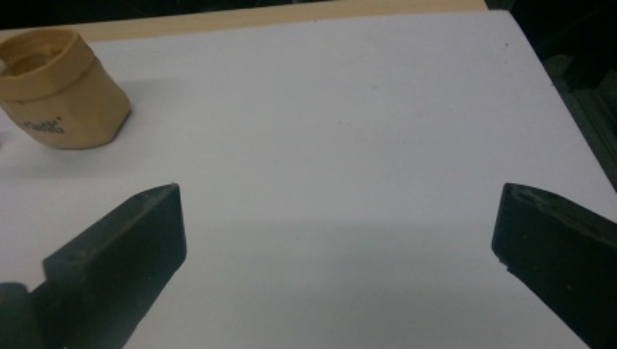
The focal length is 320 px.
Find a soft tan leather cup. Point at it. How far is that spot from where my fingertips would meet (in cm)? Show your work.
Where the fingertips would meet: at (333, 192), depth ≈ 11.2 cm
Soft tan leather cup: at (63, 99), depth ≈ 23.9 cm
Forward = object depth − fingertip depth = 23.9 − 11.2 = 12.7 cm
Right of the fingertips ≈ -19.5 cm
Down from the fingertips ≈ -6.3 cm
Distance = √(forward² + right² + down²) = √(12.7² + (-19.5)² + (-6.3)²) = 24.1 cm
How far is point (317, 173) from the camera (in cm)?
22.3
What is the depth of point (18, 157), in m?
0.275
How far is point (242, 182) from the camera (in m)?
0.227
